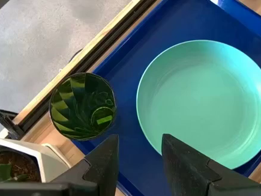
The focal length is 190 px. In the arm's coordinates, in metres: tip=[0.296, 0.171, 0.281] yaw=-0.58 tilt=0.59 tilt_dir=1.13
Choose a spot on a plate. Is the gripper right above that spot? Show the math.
Plate: at (207, 103)
Where the gripper would land: (144, 153)
Error right in the image ~ 0.132 m
Error up in the image ~ 0.098 m
Image right, in the arm's axes = (cos(yaw), sin(yaw)) = (cos(-0.58), sin(-0.58)) = (0.836, -0.548)
Image up, in the arm's axes = (-sin(yaw), cos(yaw)) = (0.548, 0.836)
Move = error right * image right + error up * image up = 0.132 * (0.836, -0.548) + 0.098 * (0.548, 0.836) = (0.164, 0.010) m
Target = tip + move = (0.296, 0.171) + (0.164, 0.010) = (0.460, 0.181) m
Distance to move = sqrt(0.164**2 + 0.010**2) = 0.164 m
Lined up (within 0.02 m)? 0.164 >= 0.02, so no
